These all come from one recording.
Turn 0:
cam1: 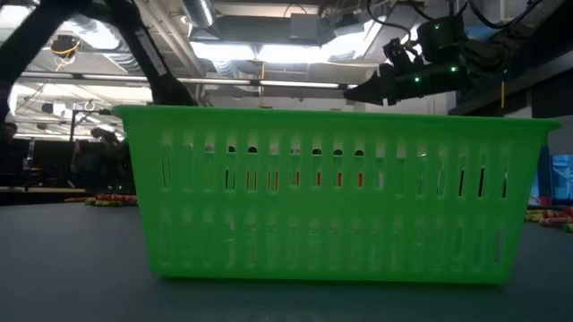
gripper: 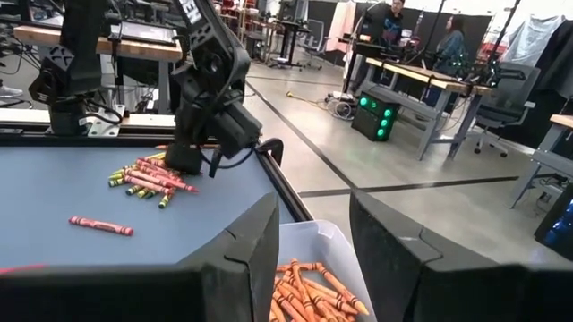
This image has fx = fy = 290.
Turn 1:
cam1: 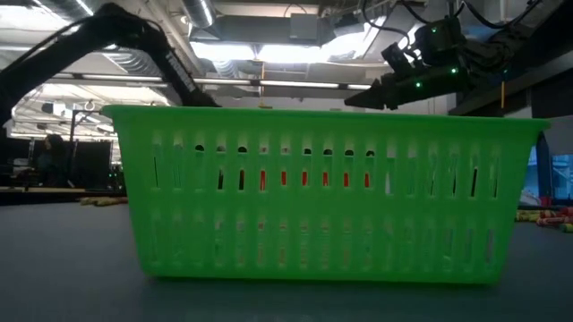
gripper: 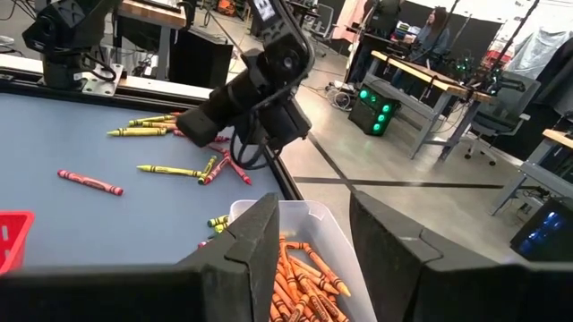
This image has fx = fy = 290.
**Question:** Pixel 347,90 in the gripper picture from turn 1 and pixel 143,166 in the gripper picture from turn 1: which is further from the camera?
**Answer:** pixel 347,90 in the gripper picture from turn 1

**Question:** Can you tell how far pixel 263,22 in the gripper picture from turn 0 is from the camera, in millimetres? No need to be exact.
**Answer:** 5411

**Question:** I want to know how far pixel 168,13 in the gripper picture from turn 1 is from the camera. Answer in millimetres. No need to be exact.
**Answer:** 1598

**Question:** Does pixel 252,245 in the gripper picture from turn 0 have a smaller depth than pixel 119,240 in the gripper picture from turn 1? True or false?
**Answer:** True

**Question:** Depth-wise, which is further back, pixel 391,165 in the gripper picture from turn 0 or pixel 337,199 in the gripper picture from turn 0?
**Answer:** pixel 391,165 in the gripper picture from turn 0

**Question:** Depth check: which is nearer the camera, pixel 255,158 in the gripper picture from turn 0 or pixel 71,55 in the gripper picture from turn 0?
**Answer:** pixel 71,55 in the gripper picture from turn 0

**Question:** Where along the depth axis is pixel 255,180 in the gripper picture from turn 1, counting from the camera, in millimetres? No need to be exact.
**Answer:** 490

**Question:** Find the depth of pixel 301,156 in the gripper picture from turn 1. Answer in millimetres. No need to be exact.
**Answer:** 2438

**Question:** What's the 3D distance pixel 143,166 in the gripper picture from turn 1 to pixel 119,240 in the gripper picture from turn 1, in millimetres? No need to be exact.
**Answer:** 138

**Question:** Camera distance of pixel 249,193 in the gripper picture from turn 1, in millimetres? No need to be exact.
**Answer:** 454

